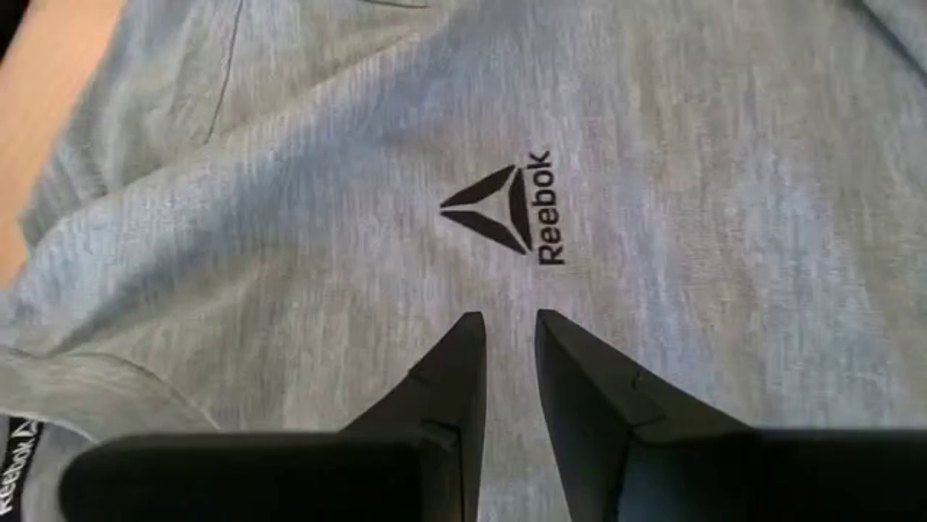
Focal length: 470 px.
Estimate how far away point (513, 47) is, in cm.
14.9
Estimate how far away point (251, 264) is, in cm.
14.4
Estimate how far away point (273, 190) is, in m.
0.140
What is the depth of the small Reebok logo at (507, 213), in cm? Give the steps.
Actual span ≈ 3.1 cm
Edges: (453, 220), (555, 207)
Span in pixels = sqrt((555 - 453)^2 + (220 - 207)^2) = 103 px
Depth = focal length * actual span / span in pixels = 470 * 3.1 / 103 = 14.1 cm
